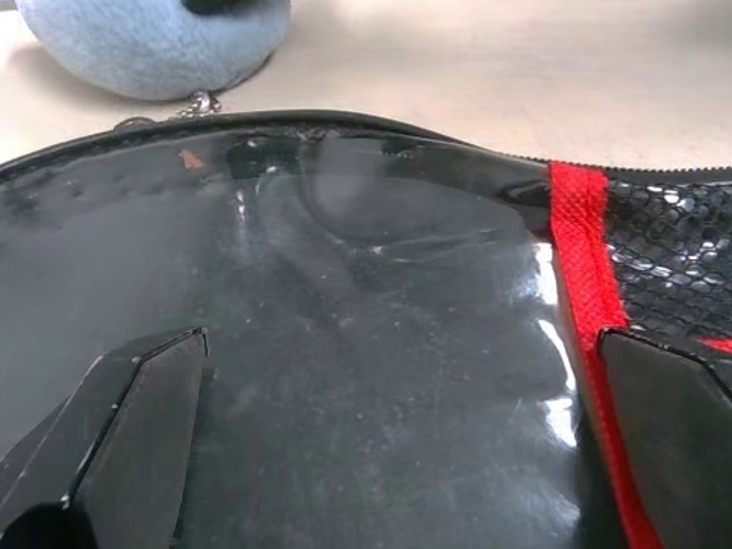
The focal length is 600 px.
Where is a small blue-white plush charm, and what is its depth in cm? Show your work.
Location: (115, 25)
Edge pixels: (34, 32), (287, 32)
Span in pixels = 287 - 34 = 253 px
Physical span ≈ 7.7 cm
Distance from the camera = focal length × physical span / span in pixels = 600 × 7.7 / 253 = 18.3 cm
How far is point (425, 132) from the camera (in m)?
0.14
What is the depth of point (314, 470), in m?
0.10
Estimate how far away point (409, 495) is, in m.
0.10
